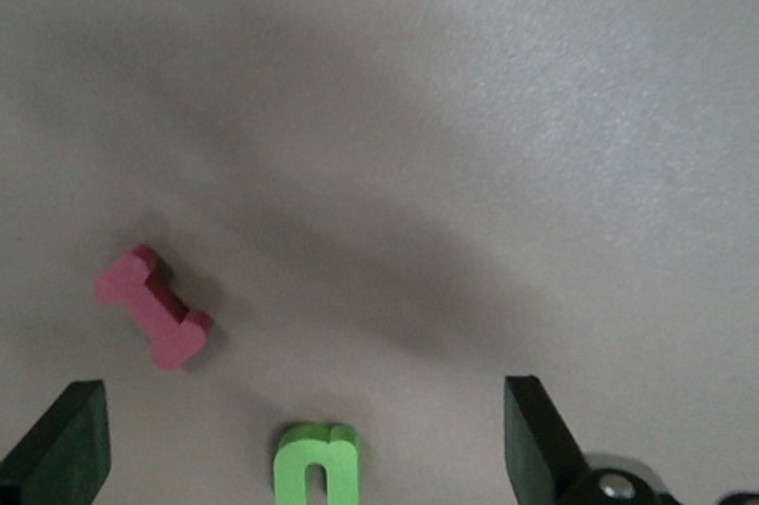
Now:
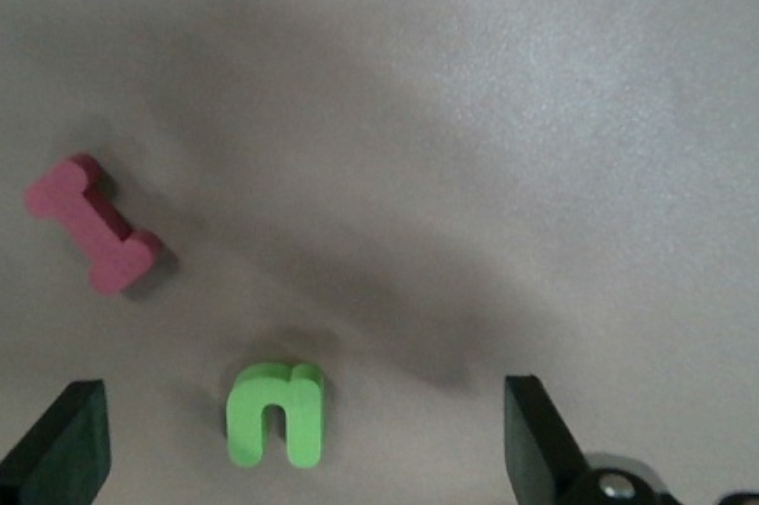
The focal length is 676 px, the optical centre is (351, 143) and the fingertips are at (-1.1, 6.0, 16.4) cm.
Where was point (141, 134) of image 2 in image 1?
[192, 224]
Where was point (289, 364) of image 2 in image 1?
[328, 426]
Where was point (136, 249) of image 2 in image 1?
[191, 329]
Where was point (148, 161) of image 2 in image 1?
[200, 248]
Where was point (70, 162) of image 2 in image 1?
[133, 256]
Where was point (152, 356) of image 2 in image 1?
[206, 421]
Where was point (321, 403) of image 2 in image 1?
[357, 460]
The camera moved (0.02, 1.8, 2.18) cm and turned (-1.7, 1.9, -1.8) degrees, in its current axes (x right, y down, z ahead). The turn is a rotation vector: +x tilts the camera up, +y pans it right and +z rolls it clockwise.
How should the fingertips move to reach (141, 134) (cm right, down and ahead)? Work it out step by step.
Same point in image 1: (192, 224)
Lens distortion: small
With the camera's turn undone = (192, 224) rotated by (1.7, -1.9, 1.8) degrees = (166, 199)
Parallax in y = 199 − 134 = 65 px
Pixels from centre = 199 − 143 = 56 px
Depth = (focal length × move down − pixels from centre × move ahead) / parallax = (676 × 1.8 − 56 × 2.18) / 65 = (1216.8 − 122.08) / 65 = 1094.72 / 65 = 16.8 cm
Right of the camera = (x − centre x) × depth / focal length = (141 − 351) × 16.8 / 676 = -5.2 cm
Down from the camera = (y − centre y) × depth / focal length = (134 − 143) × 16.8 / 676 = -0.2 cm
From the fingertips = (right, down, depth) − fingertips = (-5.2, -0.2, 16.8) − (-1.1, 6.0, 16.4) = (-4.1, -6.2, 0.4) cm
Between the fingers? no
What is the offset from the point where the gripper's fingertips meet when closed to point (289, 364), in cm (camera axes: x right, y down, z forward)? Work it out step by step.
Same point in image 1: (328, 426)
Lens distortion: small
With the camera's turn undone = (328, 426) rotated by (1.7, -1.9, 1.8) degrees = (297, 402)
Parallax in y = 402 − 364 = 38 px
Pixels from centre = 402 − 143 = 259 px
Depth = (focal length × move down − pixels from centre × move ahead) / parallax = (676 × 1.8 − 259 × 2.18) / 38 = (1216.8 − 564.62) / 38 = 652.18 / 38 = 17.2 cm
Right of the camera = (x − centre x) × depth / focal length = (289 − 351) × 17.2 / 676 = -1.6 cm
Down from the camera = (y − centre y) × depth / focal length = (364 − 143) × 17.2 / 676 = 5.6 cm
From the fingertips = (right, down, depth) − fingertips = (-1.6, 5.6, 17.2) − (-1.1, 6.0, 16.4) = (-0.5, -0.4, 0.8) cm
Between the fingers? maybe
